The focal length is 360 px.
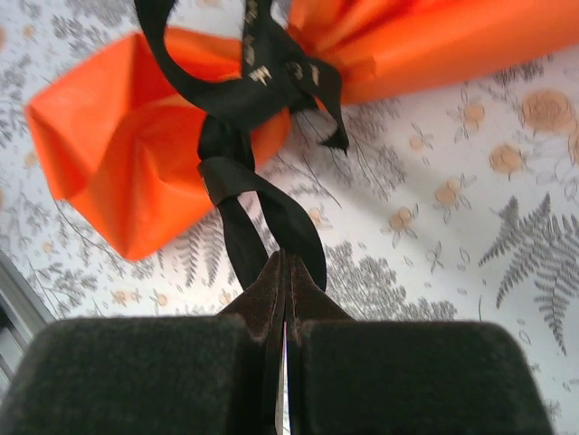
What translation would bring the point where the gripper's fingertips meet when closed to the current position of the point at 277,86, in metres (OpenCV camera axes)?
(-0.005, -0.080, 0.018)

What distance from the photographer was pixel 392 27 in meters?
0.197

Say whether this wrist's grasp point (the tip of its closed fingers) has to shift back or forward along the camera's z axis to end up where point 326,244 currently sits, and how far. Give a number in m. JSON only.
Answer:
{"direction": "forward", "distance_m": 0.111}

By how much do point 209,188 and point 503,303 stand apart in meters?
0.195

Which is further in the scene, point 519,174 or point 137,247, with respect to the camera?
point 137,247

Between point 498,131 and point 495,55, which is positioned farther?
point 498,131

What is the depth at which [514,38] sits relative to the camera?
182 mm

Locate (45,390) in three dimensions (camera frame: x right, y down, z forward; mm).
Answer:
(-21, 15, 30)

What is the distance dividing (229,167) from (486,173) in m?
0.174

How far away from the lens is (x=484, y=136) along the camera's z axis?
0.238 metres

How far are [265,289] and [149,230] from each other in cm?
17.5

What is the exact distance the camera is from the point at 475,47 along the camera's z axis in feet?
0.616

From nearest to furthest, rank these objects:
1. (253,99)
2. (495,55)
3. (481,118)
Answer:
(253,99), (495,55), (481,118)

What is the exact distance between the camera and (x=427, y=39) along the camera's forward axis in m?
0.187

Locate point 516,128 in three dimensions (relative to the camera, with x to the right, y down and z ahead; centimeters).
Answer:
(14.9, -5.8, 23.3)

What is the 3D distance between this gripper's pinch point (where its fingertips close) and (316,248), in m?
0.016

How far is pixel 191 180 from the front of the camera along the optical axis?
0.237 metres

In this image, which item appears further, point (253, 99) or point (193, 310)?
point (193, 310)

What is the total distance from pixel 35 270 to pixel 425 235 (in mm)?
351

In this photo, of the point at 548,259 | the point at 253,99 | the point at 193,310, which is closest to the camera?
the point at 253,99

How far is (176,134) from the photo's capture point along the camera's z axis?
236mm

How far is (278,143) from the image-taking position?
0.261m

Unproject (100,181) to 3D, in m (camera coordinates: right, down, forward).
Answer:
(-0.111, -0.020, 0.206)

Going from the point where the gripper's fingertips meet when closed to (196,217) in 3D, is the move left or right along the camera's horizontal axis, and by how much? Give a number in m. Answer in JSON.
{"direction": "left", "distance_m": 0.064}

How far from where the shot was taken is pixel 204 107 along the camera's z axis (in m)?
0.166

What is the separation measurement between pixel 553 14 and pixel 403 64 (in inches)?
2.80

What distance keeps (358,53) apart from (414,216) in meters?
0.113
